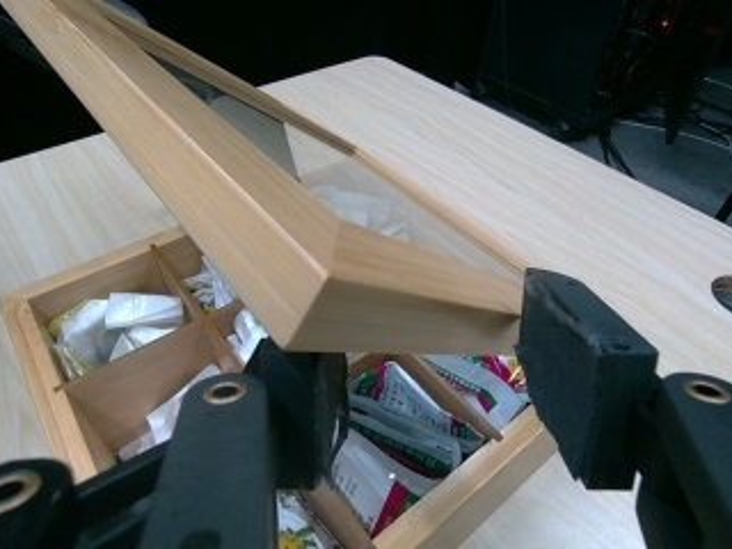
Prompt: Checking: how far is point column 51, row 268 from my camera right now? Use centimeters. Reply in plain English.
Response: 39.1 cm or so.

Prompt: Checking: how far is point column 232, row 268 from my camera right now? Use centimeters. Reply in plain English.
Response: 7.4 cm or so.

Prompt: Checking: how far is point column 641, row 69 from my camera right now? Use centimeters. Reply in plain English.
Response: 184.5 cm or so.

